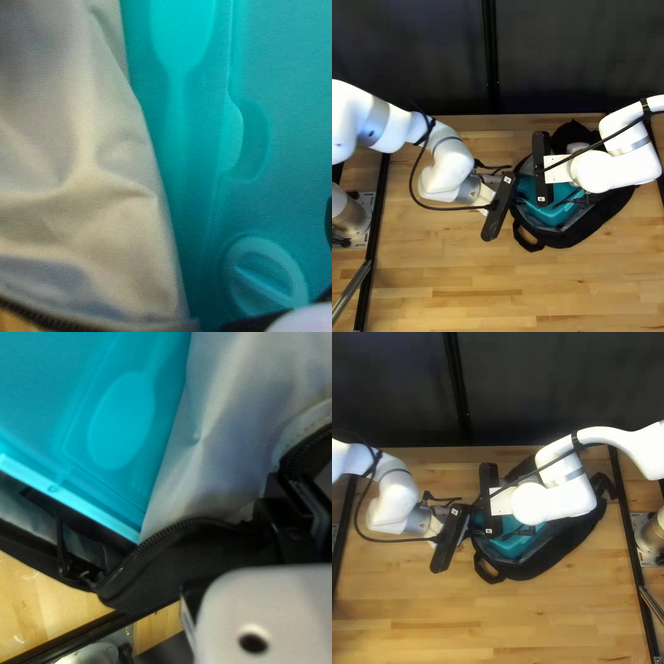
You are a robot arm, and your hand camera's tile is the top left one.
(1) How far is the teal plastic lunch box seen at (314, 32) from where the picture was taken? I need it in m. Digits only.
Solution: 0.169
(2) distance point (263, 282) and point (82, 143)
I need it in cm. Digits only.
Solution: 8.4
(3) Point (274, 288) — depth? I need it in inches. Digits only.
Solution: 7.0
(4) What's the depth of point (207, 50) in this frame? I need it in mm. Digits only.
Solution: 187
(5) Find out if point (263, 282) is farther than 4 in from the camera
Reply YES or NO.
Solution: YES.
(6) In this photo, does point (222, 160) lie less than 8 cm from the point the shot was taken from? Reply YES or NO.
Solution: NO.
